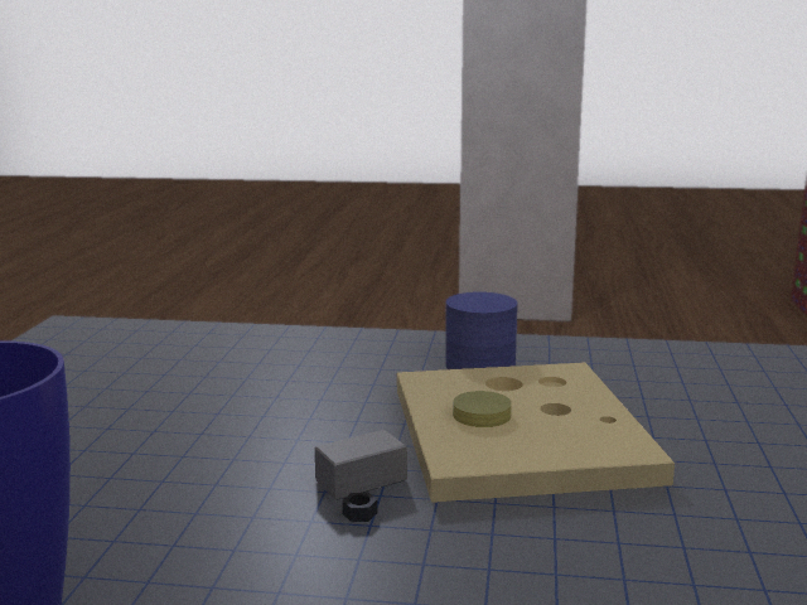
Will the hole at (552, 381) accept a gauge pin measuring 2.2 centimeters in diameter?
no

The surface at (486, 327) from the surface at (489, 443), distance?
11.2 centimeters

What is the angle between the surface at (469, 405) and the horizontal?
1°

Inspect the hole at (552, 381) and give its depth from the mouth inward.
0.3 centimeters

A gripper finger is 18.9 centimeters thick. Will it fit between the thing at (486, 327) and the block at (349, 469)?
no

